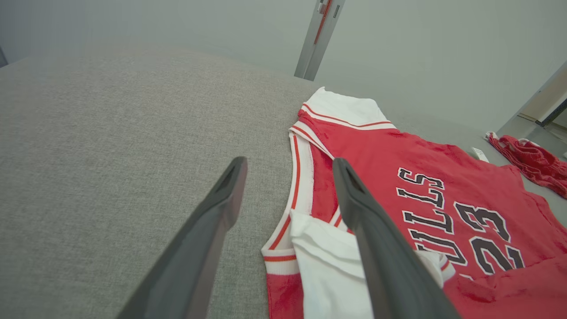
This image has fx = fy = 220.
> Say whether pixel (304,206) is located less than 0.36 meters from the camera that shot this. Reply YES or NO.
YES.
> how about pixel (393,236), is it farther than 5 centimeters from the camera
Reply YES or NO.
YES.
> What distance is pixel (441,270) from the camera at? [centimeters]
17.1 centimeters.
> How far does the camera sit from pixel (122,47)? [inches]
13.7 inches.
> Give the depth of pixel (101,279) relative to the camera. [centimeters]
12.6 centimeters.
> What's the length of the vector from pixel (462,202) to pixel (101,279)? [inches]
14.4 inches.
